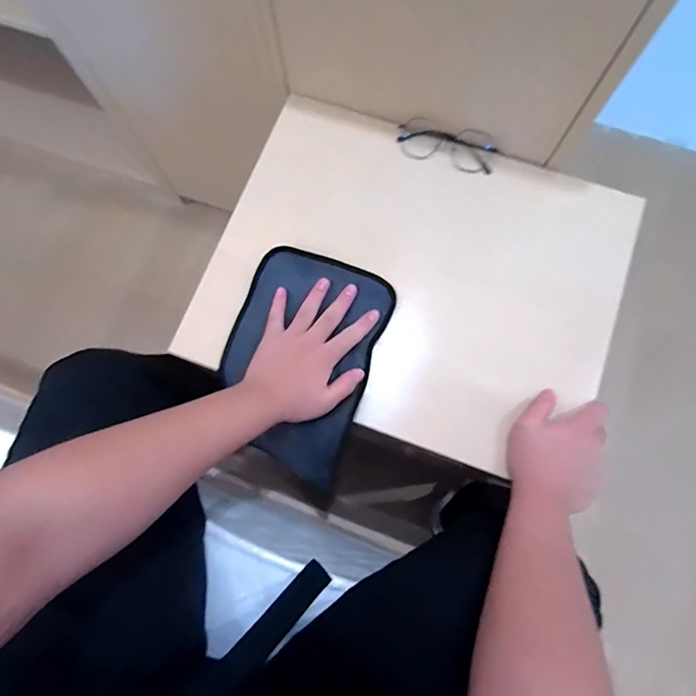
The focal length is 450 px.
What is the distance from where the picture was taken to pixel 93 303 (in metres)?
1.17

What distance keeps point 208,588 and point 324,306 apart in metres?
0.35

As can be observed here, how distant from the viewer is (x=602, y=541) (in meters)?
1.14

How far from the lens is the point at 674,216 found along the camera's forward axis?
1.23 m

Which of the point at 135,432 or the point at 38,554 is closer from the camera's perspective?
the point at 38,554

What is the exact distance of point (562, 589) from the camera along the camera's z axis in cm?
35.2

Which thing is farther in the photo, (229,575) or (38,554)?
(229,575)

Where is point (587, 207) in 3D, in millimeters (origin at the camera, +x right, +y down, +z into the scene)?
(307, -180, 573)

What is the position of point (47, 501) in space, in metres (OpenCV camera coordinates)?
(-0.214, 0.109, 0.318)

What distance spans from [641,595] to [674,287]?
2.356 feet

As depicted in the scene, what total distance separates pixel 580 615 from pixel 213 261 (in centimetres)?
52.6

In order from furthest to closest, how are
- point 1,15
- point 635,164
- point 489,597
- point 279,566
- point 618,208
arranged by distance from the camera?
point 635,164 > point 1,15 > point 618,208 > point 279,566 > point 489,597

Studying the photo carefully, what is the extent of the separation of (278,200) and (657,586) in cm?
115.9

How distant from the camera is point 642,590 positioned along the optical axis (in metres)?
1.03

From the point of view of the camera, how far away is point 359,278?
55.6 cm

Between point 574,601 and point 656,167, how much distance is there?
4.291 ft

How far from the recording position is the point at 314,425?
0.51m

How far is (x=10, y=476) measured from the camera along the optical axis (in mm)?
317

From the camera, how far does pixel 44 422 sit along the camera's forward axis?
1.660 ft

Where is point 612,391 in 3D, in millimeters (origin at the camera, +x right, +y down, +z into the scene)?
(666, 110, 1125)

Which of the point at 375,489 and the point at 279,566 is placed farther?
the point at 375,489

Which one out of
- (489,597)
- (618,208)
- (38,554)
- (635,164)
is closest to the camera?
(38,554)

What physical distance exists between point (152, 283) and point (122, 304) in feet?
0.31
